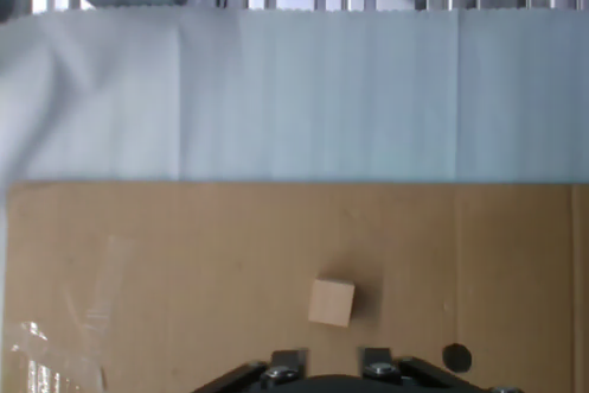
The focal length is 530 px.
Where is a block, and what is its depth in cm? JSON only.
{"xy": [332, 292], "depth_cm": 37.9}
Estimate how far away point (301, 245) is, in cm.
40.9
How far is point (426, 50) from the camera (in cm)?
41.8
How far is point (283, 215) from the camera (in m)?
0.411
